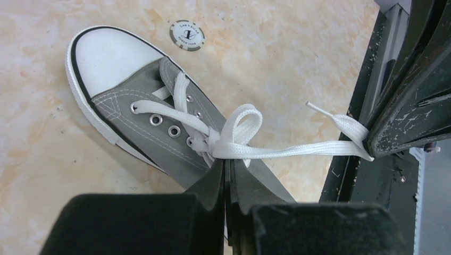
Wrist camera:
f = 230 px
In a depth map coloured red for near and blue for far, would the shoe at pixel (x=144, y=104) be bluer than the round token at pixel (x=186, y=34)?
No
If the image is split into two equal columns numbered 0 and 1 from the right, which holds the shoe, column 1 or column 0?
Column 1
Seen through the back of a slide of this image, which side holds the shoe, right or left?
Right
